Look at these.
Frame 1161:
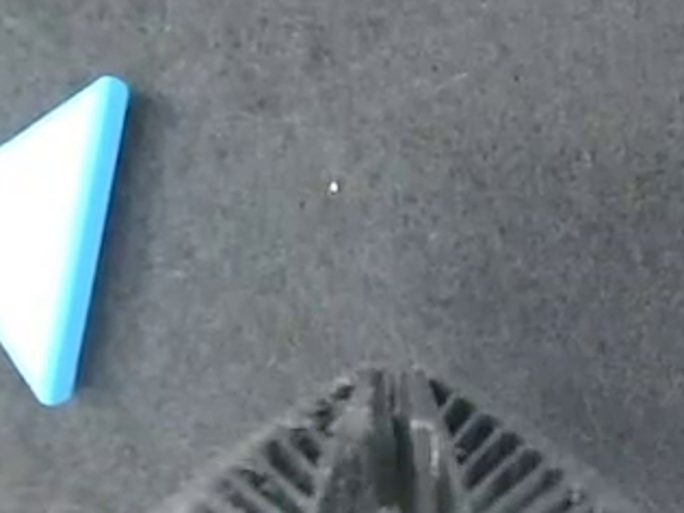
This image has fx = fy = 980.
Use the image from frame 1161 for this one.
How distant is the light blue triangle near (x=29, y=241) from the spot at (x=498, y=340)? Roughly 2.7 in.
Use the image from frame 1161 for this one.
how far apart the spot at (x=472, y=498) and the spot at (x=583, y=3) Straight line: 3.0 in.
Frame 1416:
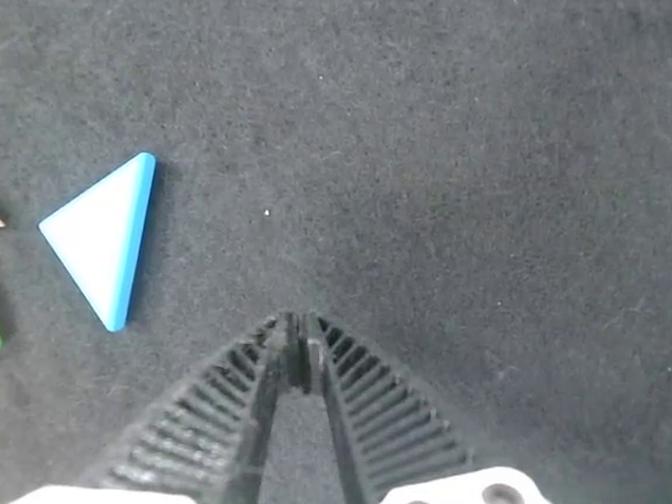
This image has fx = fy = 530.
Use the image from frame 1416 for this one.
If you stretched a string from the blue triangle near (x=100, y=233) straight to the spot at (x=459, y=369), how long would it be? My estimate is 4.0 in.
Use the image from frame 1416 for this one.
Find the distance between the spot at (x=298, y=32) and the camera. The spot at (x=298, y=32) sits about 5.7 in away.
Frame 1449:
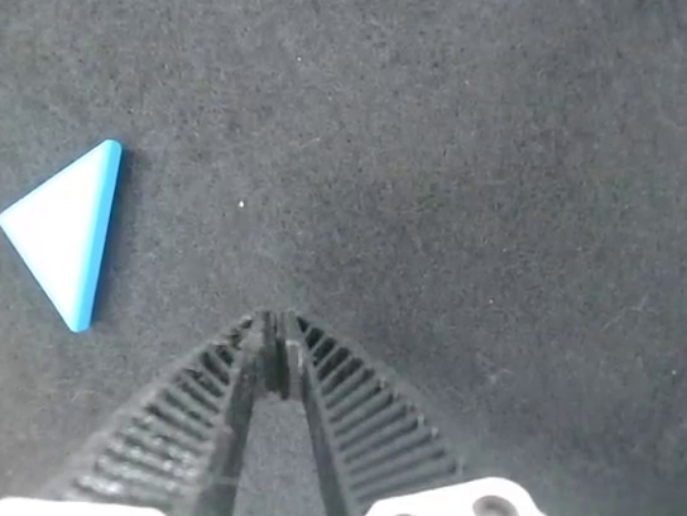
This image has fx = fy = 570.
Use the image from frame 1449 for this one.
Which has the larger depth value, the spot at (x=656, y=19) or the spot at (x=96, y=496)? The spot at (x=656, y=19), I'd say.
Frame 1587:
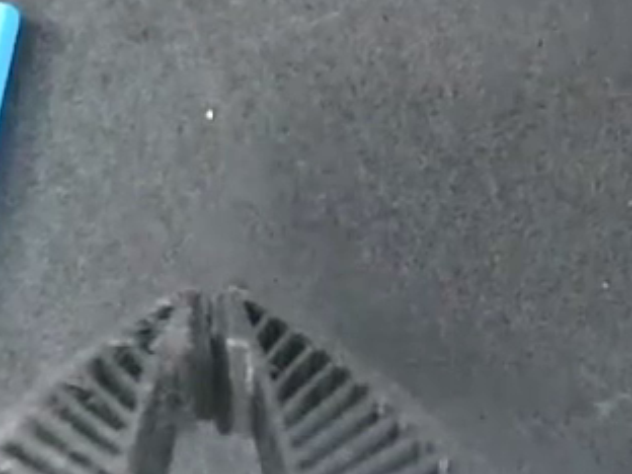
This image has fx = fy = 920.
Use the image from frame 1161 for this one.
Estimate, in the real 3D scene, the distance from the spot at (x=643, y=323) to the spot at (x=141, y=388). Looks like 2.9 in.
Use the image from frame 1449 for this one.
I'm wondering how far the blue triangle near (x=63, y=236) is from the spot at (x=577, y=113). Approximately 5.0 in.
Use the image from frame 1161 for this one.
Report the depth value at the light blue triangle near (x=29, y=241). Around 5.8 in.
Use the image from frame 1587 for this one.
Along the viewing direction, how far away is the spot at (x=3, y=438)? The depth is 3.8 in.
